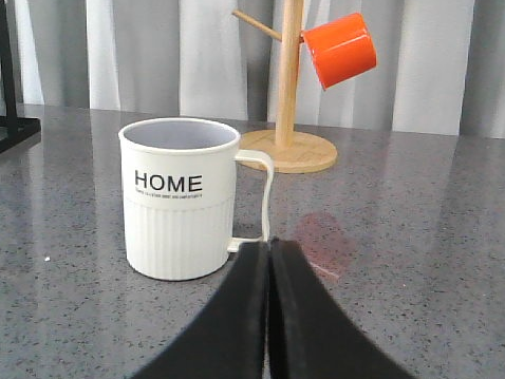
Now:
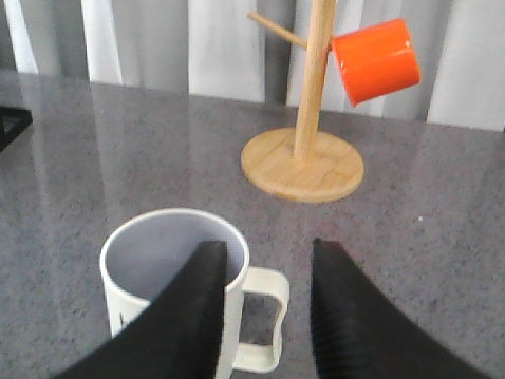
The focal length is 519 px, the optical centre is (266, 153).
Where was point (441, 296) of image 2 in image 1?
[408, 222]
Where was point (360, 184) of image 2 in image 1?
[335, 162]
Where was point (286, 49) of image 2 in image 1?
[265, 73]
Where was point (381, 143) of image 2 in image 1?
[352, 141]
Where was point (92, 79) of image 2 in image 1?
[93, 108]
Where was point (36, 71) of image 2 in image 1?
[42, 102]
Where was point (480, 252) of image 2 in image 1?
[441, 199]
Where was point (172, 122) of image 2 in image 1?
hidden
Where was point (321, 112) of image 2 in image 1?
[298, 125]
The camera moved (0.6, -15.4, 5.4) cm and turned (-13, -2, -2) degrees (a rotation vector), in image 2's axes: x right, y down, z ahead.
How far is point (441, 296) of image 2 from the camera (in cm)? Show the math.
Match in image 1: (408, 222)
Lens distortion: small
Without the rotation = (408, 222) rotated by (13, 2, 2) degrees = (426, 109)
Parallax in y = 109 - 296 = -187 px
Pixels from centre = 109 - 153 = -44 px
Depth = (focal length × move down - pixels from centre × move ahead) / parallax = (519 × (-15.4) - (-44) × 5.4) / (-187) = (-7992.6 - (-237.6)) / (-187) = -7755 / (-187) = 41.5 cm
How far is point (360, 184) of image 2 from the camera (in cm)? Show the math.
Match in image 1: (335, 162)
Lens distortion: small
Without the rotation = (335, 162) rotated by (13, 2, 2) degrees = (357, 45)
Parallax in y = 45 - 184 = -139 px
Pixels from centre = 45 - 153 = -108 px
Depth = (focal length × move down - pixels from centre × move ahead) / parallax = (519 × (-15.4) - (-108) × 5.4) / (-139) = (-7992.6 - (-583.2)) / (-139) = -7409.4 / (-139) = 53.3 cm
